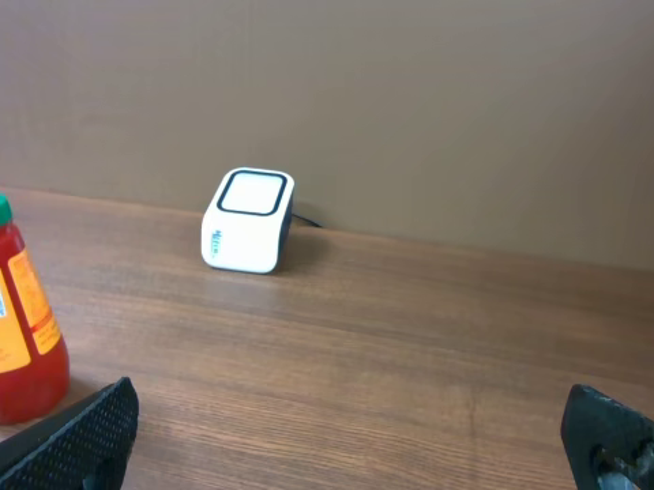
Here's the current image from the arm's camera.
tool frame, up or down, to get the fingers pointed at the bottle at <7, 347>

down

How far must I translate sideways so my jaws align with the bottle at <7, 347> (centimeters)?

21.2 centimeters to the left

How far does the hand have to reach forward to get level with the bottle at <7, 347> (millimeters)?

145 millimeters

